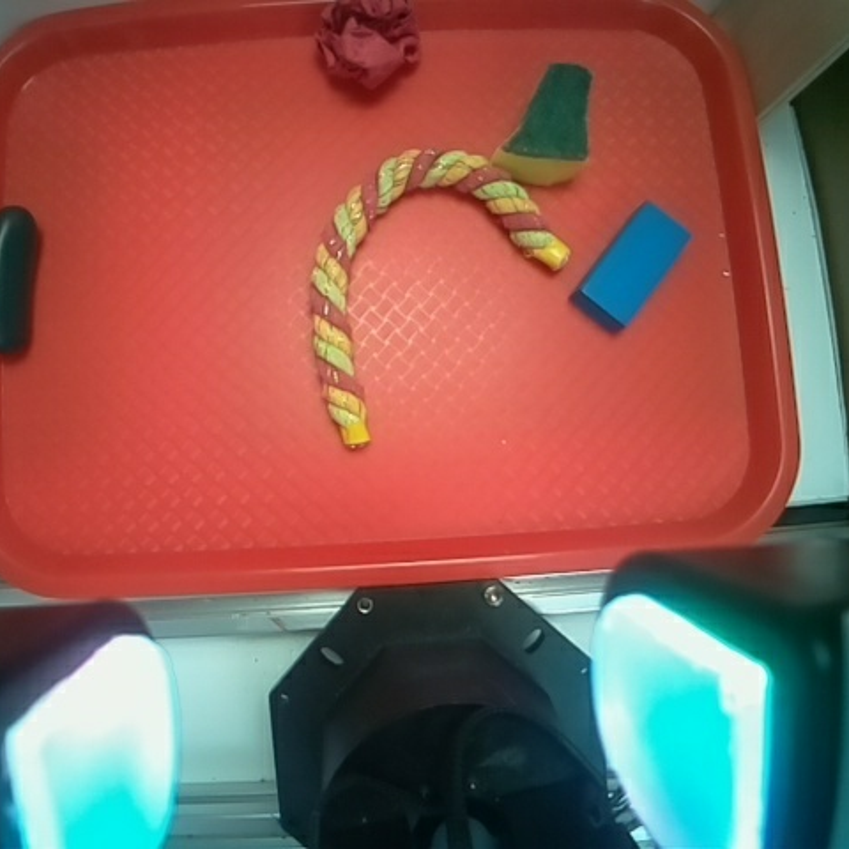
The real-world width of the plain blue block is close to 1.2 inches.
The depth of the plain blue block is 11.1 inches.
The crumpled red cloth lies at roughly 10.5 inches from the camera.
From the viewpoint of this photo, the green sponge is 10.7 inches away.
